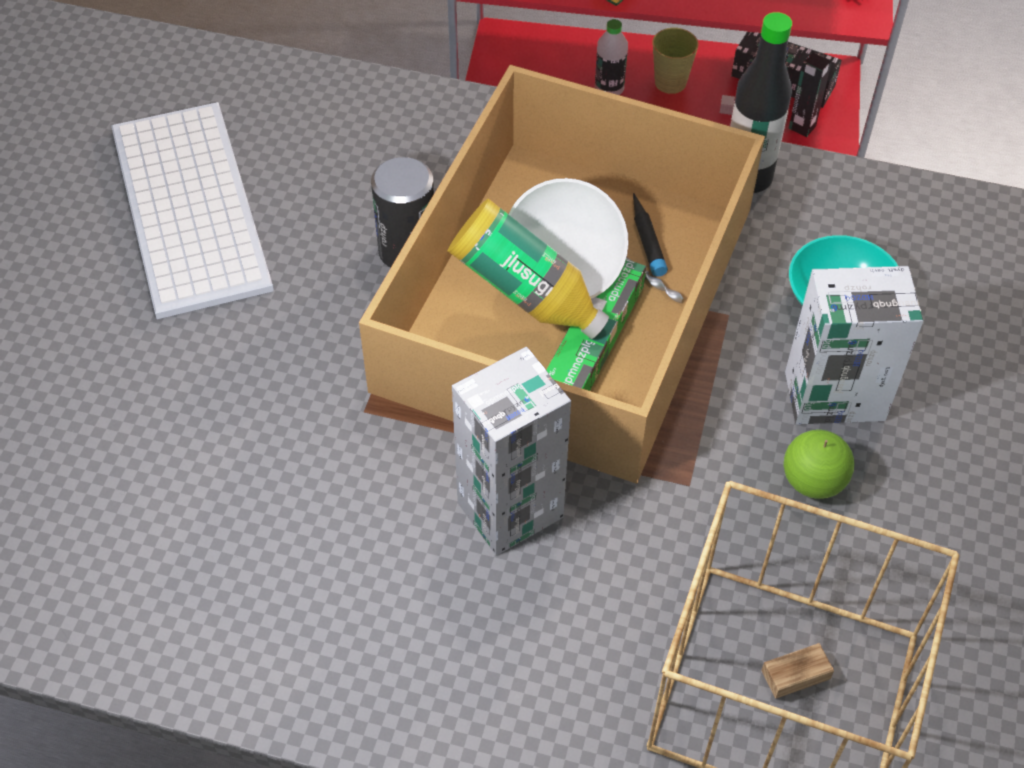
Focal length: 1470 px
**Is the bowl near [577, 228] nearer to the camera than the block near [797, 670], or the other way round?**
the block

**what is distance between the spot at pixel [583, 34] and the bottle near [766, 95]**
~5.1 feet

**What's the distance to the box near [511, 449] from the camera position?**
~4.3 feet

